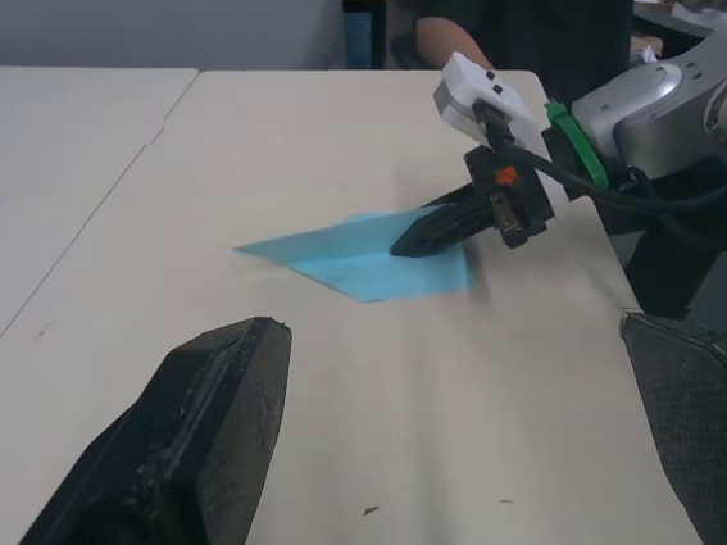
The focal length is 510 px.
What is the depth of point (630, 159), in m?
0.280
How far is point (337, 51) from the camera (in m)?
0.840
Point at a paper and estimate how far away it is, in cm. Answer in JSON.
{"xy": [346, 257], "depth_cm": 33.8}
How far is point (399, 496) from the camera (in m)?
0.221
